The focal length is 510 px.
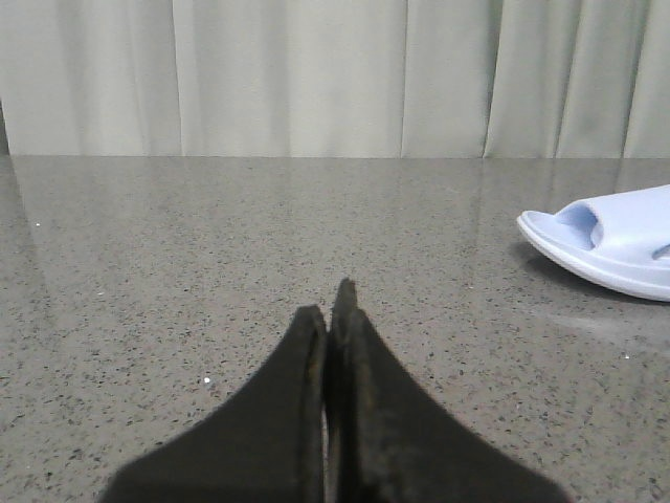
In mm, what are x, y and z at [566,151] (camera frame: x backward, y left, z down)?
(-739, -330, -110)

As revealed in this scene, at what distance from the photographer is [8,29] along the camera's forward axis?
67.5 centimetres

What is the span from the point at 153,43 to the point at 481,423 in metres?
0.650

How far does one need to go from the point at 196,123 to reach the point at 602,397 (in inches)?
24.81

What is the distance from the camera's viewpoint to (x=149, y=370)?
273 mm

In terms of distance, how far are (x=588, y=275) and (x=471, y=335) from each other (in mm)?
104

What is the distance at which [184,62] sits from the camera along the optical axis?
70.6 centimetres

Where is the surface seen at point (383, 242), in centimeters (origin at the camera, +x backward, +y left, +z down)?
(-43.9, -4.1, 1.2)

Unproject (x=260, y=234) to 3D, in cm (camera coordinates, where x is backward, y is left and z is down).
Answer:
(-46.2, 6.8, 0.5)

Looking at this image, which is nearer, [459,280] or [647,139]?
[459,280]

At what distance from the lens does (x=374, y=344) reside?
10.2cm

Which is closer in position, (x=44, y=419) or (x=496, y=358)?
(x=44, y=419)

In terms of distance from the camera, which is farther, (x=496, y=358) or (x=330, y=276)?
(x=330, y=276)

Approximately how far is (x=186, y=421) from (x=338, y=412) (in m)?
0.159

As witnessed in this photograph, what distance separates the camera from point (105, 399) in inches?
9.86

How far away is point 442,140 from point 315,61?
0.210 metres

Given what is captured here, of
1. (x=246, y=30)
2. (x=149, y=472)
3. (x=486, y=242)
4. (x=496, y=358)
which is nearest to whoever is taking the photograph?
(x=149, y=472)

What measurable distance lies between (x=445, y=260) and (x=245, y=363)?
190mm

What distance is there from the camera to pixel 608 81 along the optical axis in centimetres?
70.8

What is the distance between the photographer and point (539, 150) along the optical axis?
2.420 feet

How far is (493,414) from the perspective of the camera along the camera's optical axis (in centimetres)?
24.0

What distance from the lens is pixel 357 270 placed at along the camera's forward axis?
15.25 inches

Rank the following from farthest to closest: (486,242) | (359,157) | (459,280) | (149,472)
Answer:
(359,157)
(486,242)
(459,280)
(149,472)
